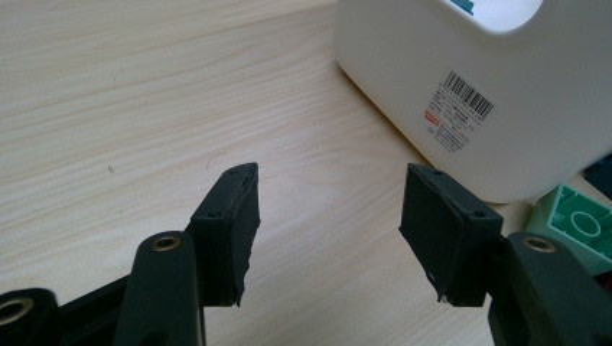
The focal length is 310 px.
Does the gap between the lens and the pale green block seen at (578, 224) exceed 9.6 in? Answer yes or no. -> no
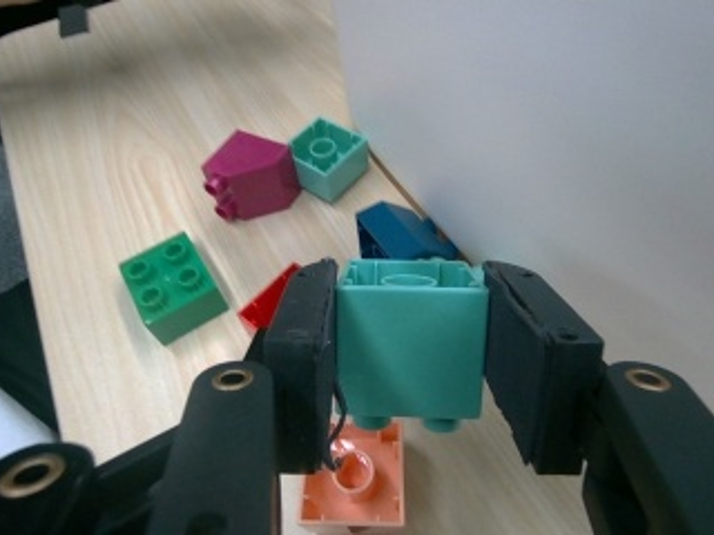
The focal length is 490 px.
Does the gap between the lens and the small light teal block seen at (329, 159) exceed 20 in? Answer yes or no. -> no
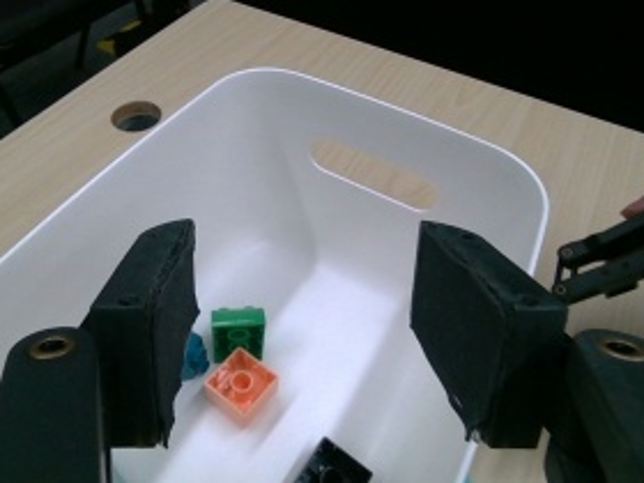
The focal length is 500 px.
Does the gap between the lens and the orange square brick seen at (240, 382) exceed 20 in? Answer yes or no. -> no
